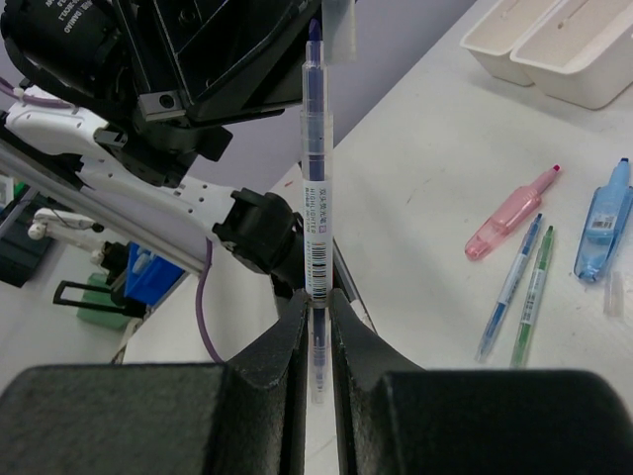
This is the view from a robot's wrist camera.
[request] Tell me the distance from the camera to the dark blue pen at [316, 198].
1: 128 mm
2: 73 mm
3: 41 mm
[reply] 1
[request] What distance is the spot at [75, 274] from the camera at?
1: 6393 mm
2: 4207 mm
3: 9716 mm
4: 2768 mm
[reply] 4
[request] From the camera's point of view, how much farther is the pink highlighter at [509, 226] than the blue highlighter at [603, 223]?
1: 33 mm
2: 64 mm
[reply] 2
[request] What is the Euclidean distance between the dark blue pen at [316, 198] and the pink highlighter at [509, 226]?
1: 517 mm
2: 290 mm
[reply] 2
